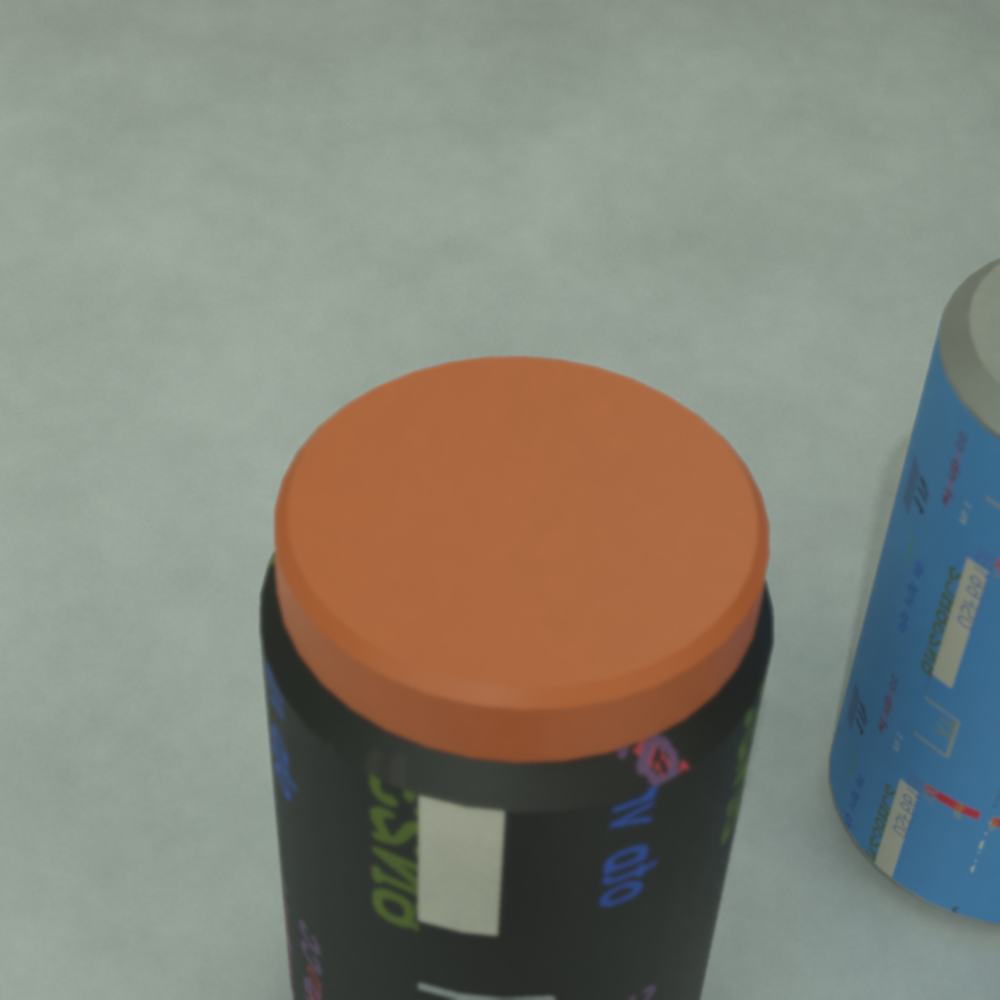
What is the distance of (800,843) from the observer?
1.217ft

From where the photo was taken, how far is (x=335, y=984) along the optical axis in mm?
298

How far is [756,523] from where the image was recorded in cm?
25.9

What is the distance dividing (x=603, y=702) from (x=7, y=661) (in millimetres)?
201

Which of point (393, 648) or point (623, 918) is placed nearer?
point (393, 648)

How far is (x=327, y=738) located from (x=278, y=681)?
0.042 feet

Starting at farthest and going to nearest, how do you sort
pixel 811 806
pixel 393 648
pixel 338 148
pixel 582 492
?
pixel 338 148 → pixel 811 806 → pixel 582 492 → pixel 393 648

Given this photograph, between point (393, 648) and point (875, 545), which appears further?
point (875, 545)

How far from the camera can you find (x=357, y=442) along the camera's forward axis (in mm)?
269

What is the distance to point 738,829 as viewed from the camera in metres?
0.373

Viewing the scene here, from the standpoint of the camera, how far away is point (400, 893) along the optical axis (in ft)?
0.874

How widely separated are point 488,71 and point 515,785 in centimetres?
37.4

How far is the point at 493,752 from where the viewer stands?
0.243 meters

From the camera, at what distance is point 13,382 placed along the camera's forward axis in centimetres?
46.4

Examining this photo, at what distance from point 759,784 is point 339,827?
140 millimetres

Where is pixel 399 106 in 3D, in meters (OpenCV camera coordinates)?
(-0.031, -0.120, 0.562)

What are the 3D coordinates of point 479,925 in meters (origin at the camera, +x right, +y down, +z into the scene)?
(-0.003, 0.062, 0.266)
